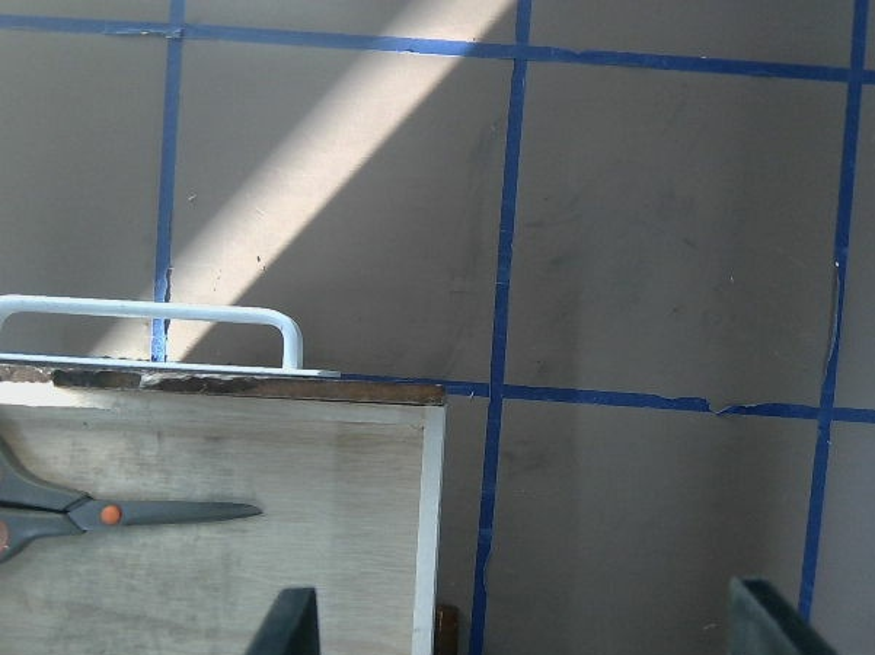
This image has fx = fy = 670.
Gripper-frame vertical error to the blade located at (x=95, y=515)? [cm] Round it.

Down: 5 centimetres.

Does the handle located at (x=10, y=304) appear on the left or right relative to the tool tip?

Left.

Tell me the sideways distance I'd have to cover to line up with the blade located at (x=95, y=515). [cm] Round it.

Left: 22 centimetres.

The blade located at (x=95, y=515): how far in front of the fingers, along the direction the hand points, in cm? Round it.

Approx. 20 centimetres.

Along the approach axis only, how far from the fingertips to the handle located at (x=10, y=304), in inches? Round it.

Approx. 8 inches.

